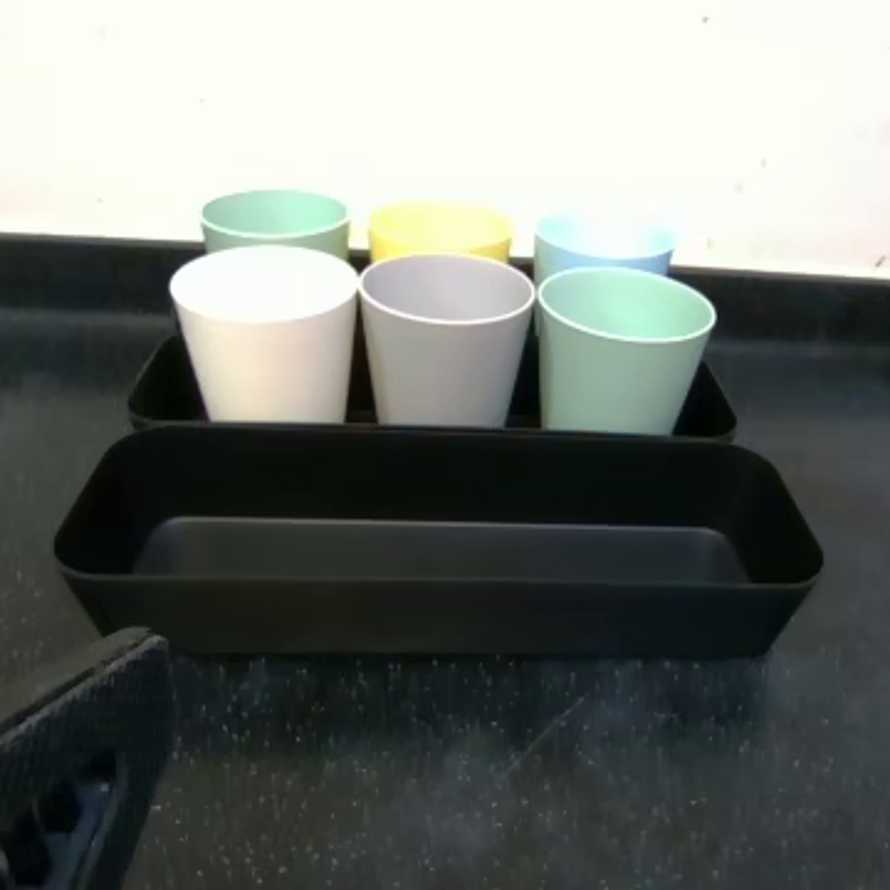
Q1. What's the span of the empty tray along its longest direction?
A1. 27.2 cm

